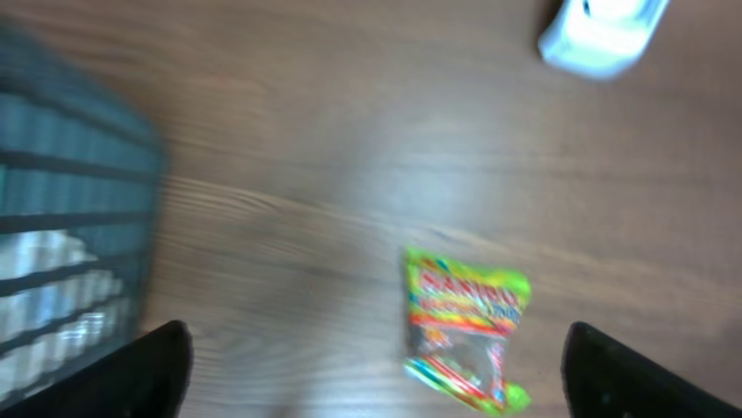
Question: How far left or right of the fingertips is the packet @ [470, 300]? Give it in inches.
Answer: right by 4.4

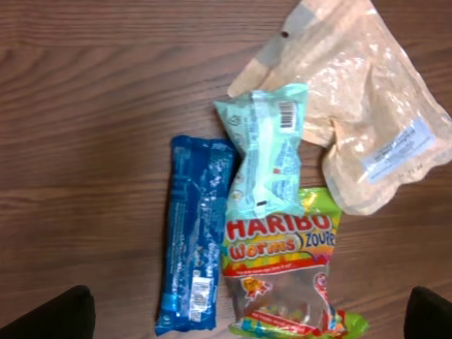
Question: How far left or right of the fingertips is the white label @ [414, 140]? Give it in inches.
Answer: right by 6.5

